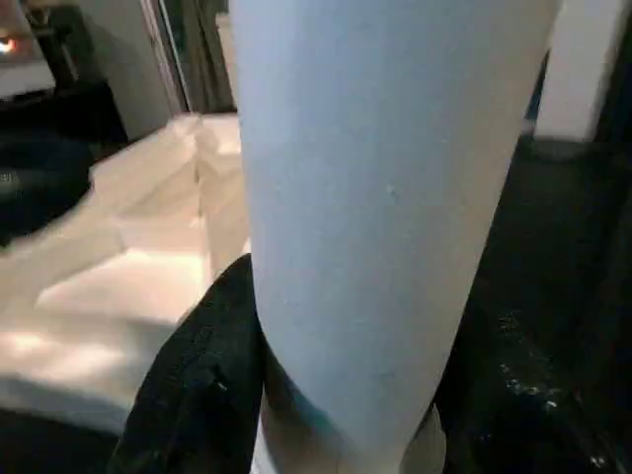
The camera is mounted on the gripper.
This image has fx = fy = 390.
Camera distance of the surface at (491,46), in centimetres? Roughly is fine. 4 centimetres
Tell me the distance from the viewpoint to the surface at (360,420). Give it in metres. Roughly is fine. 0.07 metres
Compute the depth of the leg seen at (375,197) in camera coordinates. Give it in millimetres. 51 millimetres
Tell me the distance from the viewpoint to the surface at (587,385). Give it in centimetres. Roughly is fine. 23 centimetres
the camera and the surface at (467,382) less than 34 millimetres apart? no
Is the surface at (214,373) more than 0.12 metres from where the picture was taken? no
